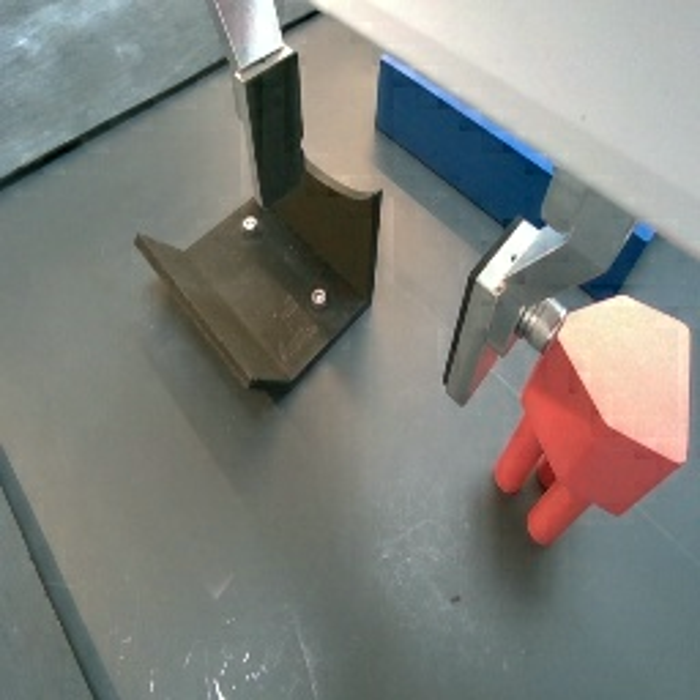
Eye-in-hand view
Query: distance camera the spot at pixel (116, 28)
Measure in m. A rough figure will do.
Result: 0.39 m
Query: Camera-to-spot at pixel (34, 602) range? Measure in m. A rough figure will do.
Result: 0.20 m
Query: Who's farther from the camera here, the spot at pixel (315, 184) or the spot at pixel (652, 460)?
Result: the spot at pixel (315, 184)
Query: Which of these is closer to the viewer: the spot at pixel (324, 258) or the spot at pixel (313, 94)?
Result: the spot at pixel (324, 258)
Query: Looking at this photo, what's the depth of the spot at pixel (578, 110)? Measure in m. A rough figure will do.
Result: 0.07 m
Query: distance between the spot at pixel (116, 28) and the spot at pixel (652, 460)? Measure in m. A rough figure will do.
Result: 0.47 m
